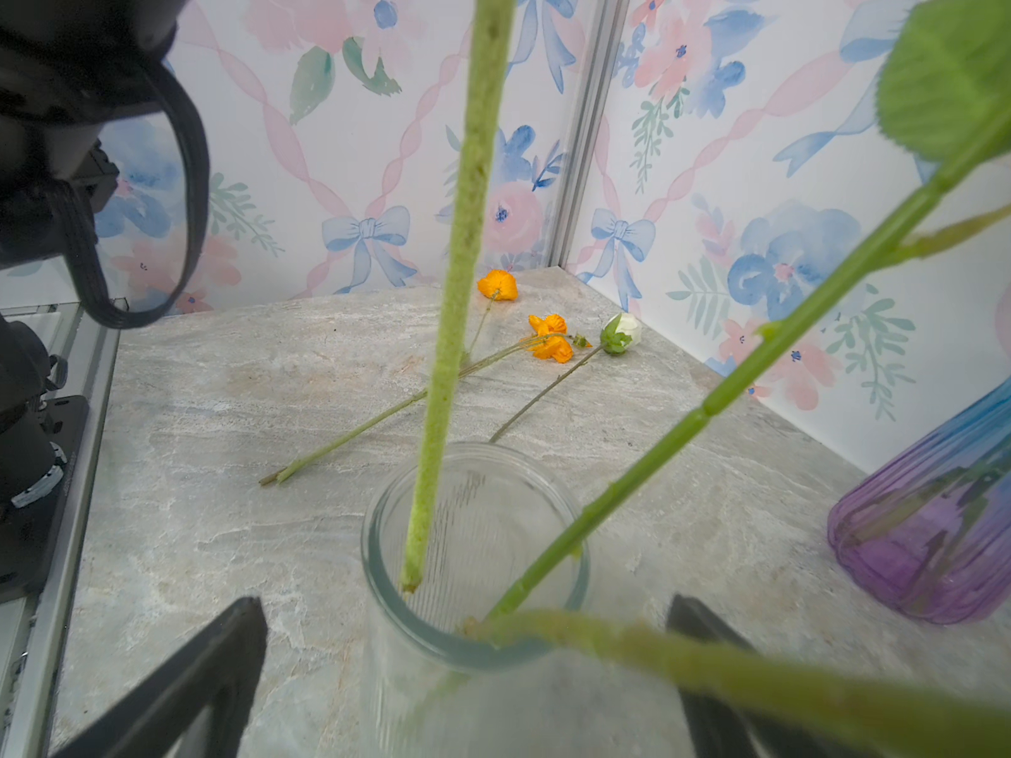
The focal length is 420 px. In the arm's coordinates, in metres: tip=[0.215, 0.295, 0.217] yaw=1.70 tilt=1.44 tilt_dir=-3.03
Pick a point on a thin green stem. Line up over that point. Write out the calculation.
Thin green stem: pixel (821, 706)
Where the gripper would land: (456, 648)
Offset right in the image ≈ 0.049 m
Offset up in the image ≈ -0.025 m
Image right, in the arm's axes = (cos(yaw), sin(yaw)) = (cos(1.70), sin(1.70)) = (-0.129, 0.992)
Image up, in the arm's axes = (-sin(yaw), cos(yaw)) = (-0.992, -0.129)
Move = offset right × image right + offset up × image up = 0.049 × (-0.129, 0.992) + (-0.025) × (-0.992, -0.129) = (0.018, 0.052) m
Target = tip + move = (0.215, 0.295) + (0.018, 0.052) = (0.233, 0.347) m
Distance to move = √(0.018² + 0.052²) = 0.055 m
Already lined up (within 0.02 m)? 0.055 ≥ 0.02, so no
